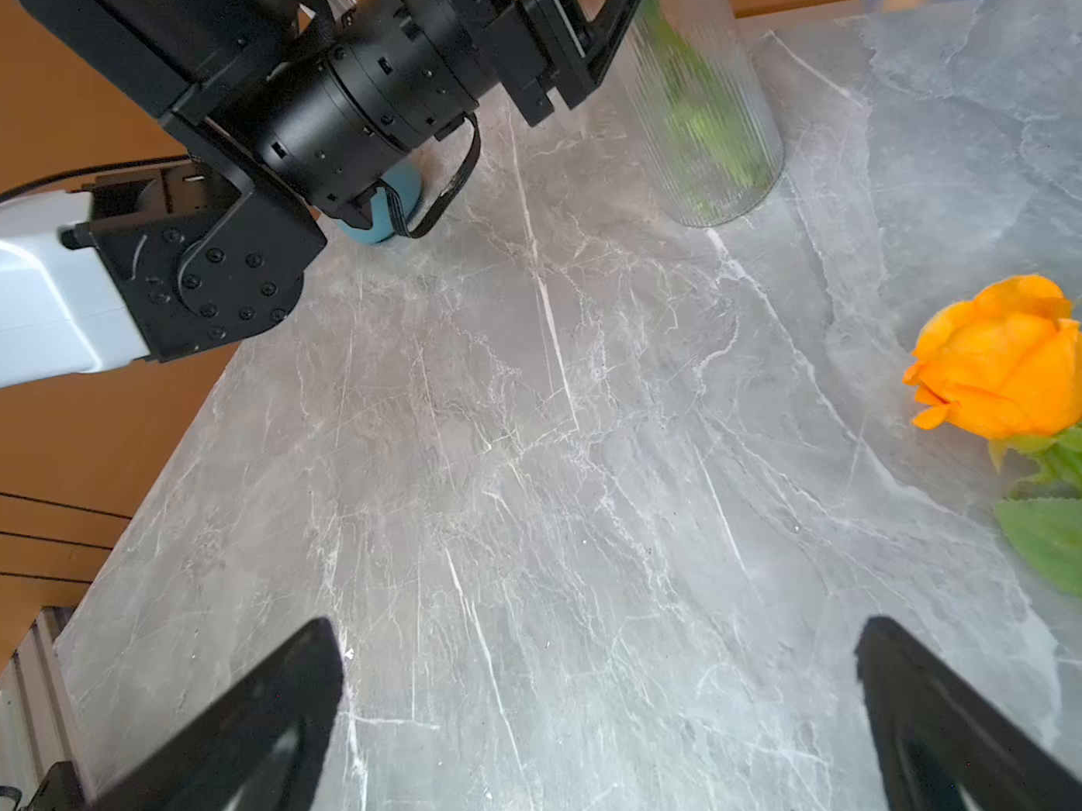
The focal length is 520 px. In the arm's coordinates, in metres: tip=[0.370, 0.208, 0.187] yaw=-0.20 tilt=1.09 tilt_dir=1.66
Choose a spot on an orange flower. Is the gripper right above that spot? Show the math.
Orange flower: pixel (997, 374)
Spot straight below the gripper: (785, 667)
Offset right in the image ~ 0.103 m
Offset up in the image ~ 0.087 m
Image right, in the arm's axes = (cos(yaw), sin(yaw)) = (cos(-0.20), sin(-0.20)) = (0.980, -0.199)
Image up, in the arm's axes = (-sin(yaw), cos(yaw)) = (0.199, 0.980)
Move = offset right * image right + offset up * image up = 0.103 * (0.980, -0.199) + 0.087 * (0.199, 0.980) = (0.118, 0.065) m
Target = tip + move = (0.370, 0.208) + (0.118, 0.065) = (0.488, 0.273) m
Length of the move = sqrt(0.118**2 + 0.065**2) = 0.135 m
Lined up (within 0.02 m)? 0.135 >= 0.02, so no
